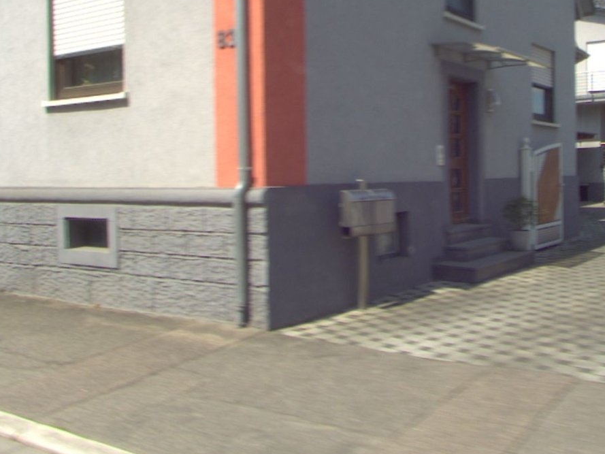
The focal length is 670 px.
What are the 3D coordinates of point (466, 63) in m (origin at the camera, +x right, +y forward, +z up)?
(2.29, 9.04, 2.19)

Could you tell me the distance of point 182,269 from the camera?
6.78 metres

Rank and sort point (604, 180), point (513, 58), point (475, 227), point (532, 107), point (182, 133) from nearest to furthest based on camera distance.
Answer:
point (182, 133) → point (513, 58) → point (475, 227) → point (532, 107) → point (604, 180)

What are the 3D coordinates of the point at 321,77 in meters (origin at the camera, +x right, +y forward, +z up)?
(0.20, 6.66, 1.44)

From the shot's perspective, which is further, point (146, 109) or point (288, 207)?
point (146, 109)

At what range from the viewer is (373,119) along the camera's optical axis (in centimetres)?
736

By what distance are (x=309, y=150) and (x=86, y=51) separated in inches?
113

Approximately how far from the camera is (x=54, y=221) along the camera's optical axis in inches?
312

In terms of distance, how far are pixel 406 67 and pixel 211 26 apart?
257cm

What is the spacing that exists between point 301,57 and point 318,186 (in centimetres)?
122

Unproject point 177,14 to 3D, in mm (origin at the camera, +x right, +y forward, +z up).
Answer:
(-1231, 6634, 2021)

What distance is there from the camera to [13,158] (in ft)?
27.6

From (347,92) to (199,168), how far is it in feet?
5.67

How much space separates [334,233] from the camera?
683cm

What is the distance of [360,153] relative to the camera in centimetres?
722

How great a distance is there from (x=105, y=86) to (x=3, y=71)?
1.79 metres

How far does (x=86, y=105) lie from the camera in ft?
24.7

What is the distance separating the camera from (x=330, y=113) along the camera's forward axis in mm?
6796

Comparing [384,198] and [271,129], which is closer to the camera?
[271,129]

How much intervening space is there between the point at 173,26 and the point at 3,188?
3.32 meters

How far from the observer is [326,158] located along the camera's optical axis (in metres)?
6.77

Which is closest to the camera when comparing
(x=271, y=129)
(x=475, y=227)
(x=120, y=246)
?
(x=271, y=129)

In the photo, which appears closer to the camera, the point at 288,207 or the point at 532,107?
the point at 288,207
